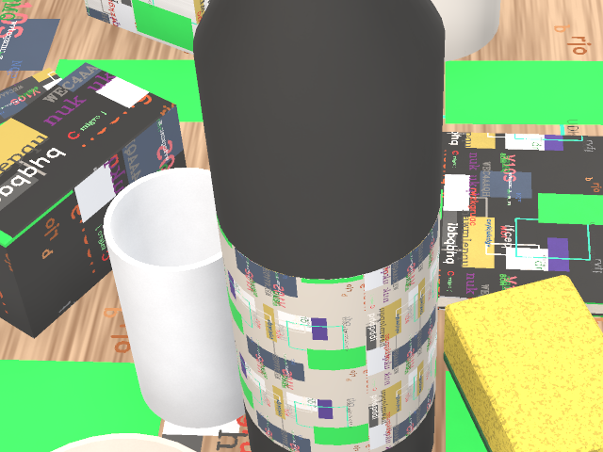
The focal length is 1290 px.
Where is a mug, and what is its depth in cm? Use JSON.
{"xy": [175, 298], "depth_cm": 55.3}
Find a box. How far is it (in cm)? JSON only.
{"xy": [73, 186], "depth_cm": 64.1}
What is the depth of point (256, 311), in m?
0.50
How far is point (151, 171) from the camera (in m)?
0.69
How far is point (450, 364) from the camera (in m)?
0.63
